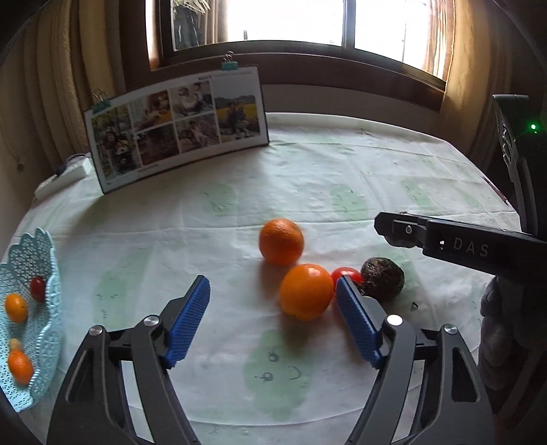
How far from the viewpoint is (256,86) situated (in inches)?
11.42

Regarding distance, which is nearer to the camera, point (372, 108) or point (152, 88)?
point (152, 88)

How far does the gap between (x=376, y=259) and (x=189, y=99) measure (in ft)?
1.044

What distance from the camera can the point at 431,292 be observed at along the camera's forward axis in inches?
5.83

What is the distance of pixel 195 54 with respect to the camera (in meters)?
0.549

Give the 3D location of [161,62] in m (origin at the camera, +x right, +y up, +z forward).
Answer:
(-0.412, 0.607, 0.533)

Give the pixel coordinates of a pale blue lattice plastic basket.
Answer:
(41, 284)

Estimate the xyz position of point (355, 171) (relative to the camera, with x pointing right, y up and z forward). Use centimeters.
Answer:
(12.2, 7.7, 28.4)

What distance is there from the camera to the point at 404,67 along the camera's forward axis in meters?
0.583

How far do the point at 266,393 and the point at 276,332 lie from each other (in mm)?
46

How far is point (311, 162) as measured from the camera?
300mm

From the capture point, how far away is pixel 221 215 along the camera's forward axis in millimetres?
220

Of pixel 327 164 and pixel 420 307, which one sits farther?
pixel 327 164

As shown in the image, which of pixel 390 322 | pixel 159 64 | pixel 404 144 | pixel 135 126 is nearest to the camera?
pixel 390 322

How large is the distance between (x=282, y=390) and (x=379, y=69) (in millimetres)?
889

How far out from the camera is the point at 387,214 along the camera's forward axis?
147 mm

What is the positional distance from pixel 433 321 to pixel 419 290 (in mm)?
34

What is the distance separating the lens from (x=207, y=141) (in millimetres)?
300
